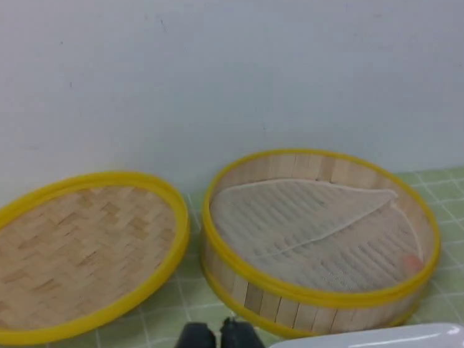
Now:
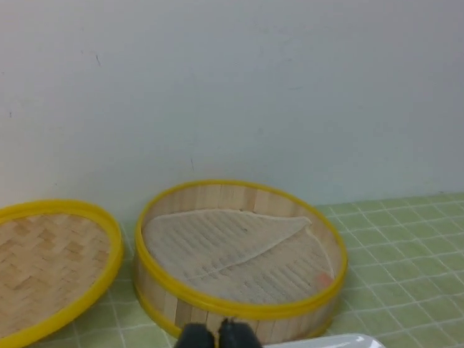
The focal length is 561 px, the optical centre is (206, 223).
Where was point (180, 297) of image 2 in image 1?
[250, 281]
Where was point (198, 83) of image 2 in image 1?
[273, 39]
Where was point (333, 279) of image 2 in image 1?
[422, 261]
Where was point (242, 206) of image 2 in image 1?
[319, 176]
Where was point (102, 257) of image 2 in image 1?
[167, 234]
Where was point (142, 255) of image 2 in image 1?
[209, 233]
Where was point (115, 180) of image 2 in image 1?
[181, 147]
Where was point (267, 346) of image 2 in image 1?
[343, 335]
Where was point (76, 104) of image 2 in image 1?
[140, 67]
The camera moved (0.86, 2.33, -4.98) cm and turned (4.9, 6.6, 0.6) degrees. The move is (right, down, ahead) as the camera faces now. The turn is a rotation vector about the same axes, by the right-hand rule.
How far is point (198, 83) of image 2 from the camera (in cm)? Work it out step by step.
In image 1: (273, 39)
Lens distortion: small
With the camera's turn undone = (273, 39) rotated by (-4.9, -6.6, -0.6) degrees = (206, 92)
Parallax in y = 92 − 83 = 9 px, too small to triangulate
Depth by eye ≈ 70.4 cm
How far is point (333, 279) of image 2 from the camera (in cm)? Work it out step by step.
In image 1: (422, 261)
Lens distortion: small
With the camera's turn undone = (422, 261) rotated by (-4.9, -6.6, -0.6) degrees = (353, 305)
Parallax in y = 305 − 279 = 26 px
Pixels from centre = 305 − 223 = 82 px
Depth = (focal length × move down − pixels from centre × move ahead) / parallax = (561 × 2.33 − 82 × (-4.98)) / 26 = (1307.13 − (-408.36)) / 26 = 1715.49 / 26 = 66.0 cm
